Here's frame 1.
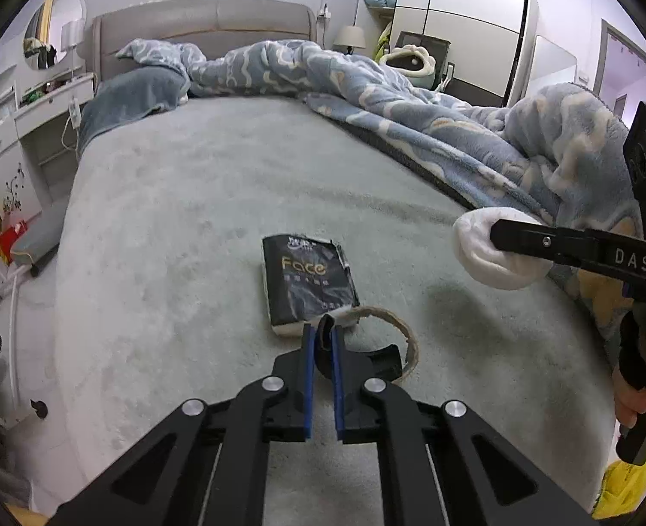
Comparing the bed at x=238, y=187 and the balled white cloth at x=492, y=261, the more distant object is the bed.
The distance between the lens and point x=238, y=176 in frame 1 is 11.6 in.
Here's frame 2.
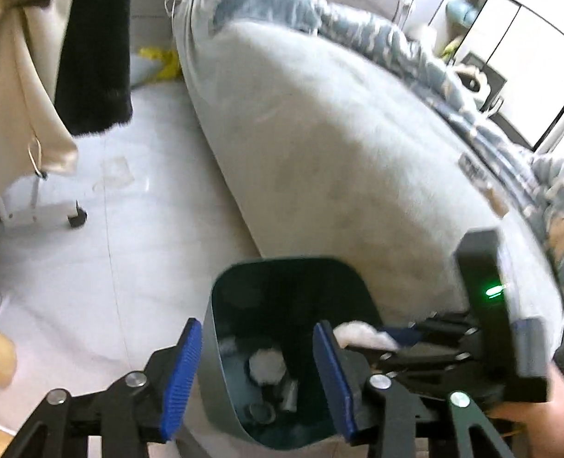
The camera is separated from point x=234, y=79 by 25.9 in.
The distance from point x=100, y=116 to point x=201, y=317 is 16.9 in.
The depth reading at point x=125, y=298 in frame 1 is 6.2 in.
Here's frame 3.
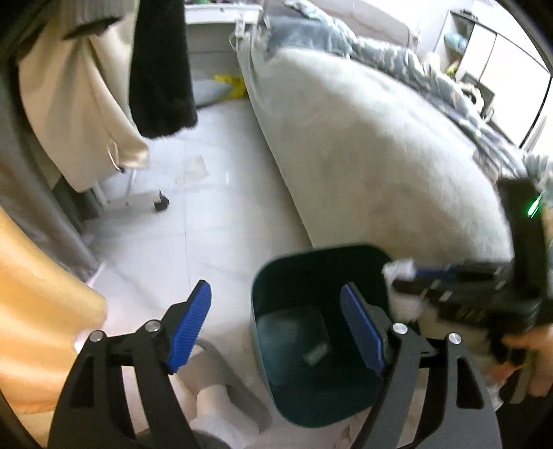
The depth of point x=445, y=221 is 7.7 in.
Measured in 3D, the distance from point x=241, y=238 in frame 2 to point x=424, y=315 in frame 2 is 20.0 in.
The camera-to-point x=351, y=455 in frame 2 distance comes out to 11.5 in.
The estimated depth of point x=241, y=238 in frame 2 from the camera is 28.1 in.
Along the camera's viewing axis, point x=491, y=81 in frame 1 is 48.9 in out.
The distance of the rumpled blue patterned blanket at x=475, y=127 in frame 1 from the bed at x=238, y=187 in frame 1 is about 13.6 in.
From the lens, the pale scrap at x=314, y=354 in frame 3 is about 16.9 in away.
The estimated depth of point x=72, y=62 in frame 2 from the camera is 10.6 in.
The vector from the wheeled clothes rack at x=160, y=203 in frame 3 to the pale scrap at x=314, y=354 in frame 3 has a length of 23.6 in.
